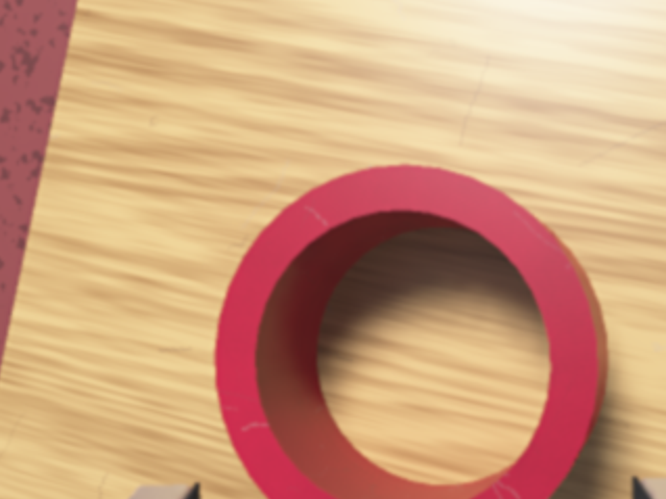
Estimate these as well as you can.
I want the one farther from the camera, the spot at (x=577, y=408) or the spot at (x=641, y=287). Format: JSON

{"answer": "spot at (x=641, y=287)"}

The spot at (x=230, y=470) — depth? Use mm. Format: JSON

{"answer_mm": 310}

Give the depth of the spot at (x=452, y=207) relative to the camera. Use mm. Format: JSON

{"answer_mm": 245}

distance from camera to the spot at (x=525, y=418)? Use mm. Format: JSON

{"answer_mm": 282}

How far from the spot at (x=641, y=287) is the spot at (x=577, y=408)? Use mm. Format: JSON

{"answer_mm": 59}

Not the pixel distance, the real one: how far is the spot at (x=525, y=418) from the spot at (x=230, y=470)? Use mm. Format: JSON

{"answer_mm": 93}

